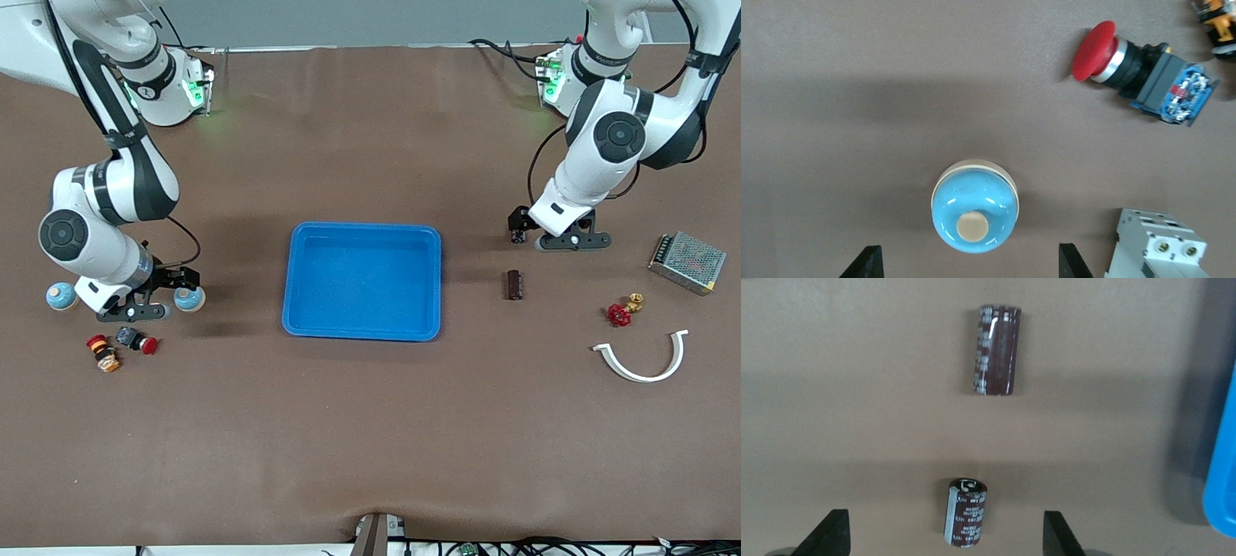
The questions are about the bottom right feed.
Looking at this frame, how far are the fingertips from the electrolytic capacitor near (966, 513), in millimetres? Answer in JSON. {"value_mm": 87}
